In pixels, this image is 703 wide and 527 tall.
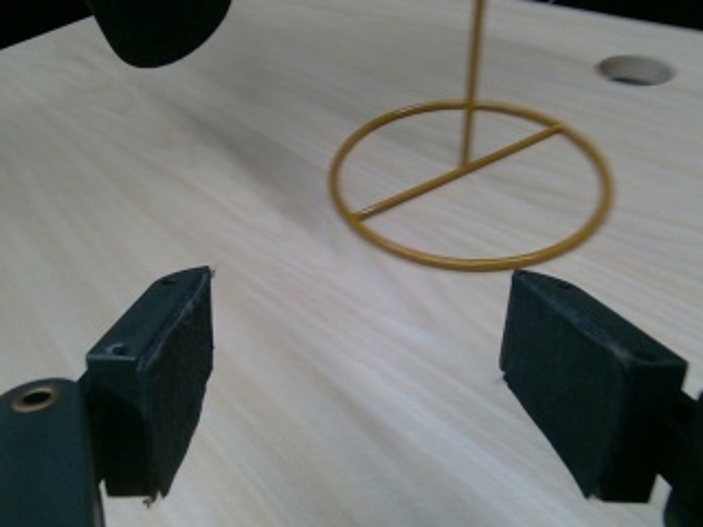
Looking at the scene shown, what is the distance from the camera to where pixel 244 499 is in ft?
0.562

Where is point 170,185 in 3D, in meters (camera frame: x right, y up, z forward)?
(-0.119, 0.051, 0.304)

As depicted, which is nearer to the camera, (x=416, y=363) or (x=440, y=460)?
(x=440, y=460)

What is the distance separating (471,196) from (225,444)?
0.606 ft

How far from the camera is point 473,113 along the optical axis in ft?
0.873

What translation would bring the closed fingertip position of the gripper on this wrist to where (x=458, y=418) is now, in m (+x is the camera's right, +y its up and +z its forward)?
(0.042, -0.052, 0.076)

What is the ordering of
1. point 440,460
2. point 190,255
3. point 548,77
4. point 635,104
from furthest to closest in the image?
1. point 548,77
2. point 635,104
3. point 190,255
4. point 440,460

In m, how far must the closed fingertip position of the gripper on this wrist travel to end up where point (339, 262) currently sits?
0.136

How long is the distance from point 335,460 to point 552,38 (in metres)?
0.377

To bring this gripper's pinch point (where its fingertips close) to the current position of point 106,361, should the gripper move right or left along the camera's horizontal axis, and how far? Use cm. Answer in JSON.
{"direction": "left", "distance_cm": 3.3}

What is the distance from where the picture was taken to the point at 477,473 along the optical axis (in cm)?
17.4

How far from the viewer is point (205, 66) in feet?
1.383

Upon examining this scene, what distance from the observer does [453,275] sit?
0.238 metres

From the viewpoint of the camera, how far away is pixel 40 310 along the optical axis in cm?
23.8

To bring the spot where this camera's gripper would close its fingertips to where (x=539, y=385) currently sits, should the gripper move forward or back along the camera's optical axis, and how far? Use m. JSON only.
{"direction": "back", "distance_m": 0.020}

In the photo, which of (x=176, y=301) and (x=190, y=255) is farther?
(x=190, y=255)

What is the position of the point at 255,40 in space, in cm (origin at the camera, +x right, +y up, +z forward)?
(-9.2, 21.5, 45.1)

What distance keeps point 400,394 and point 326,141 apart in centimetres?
19.1

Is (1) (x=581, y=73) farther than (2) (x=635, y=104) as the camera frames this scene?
Yes

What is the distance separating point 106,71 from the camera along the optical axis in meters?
0.436

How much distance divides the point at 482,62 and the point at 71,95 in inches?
13.94

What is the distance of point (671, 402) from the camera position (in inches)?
2.80

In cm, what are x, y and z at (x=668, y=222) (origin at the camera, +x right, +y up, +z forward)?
(15.9, 2.0, 25.3)

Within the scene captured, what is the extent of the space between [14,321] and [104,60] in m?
0.327

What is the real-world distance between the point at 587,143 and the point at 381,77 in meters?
0.161

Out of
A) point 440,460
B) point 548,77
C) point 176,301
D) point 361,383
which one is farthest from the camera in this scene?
point 548,77

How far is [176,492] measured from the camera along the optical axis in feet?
0.570
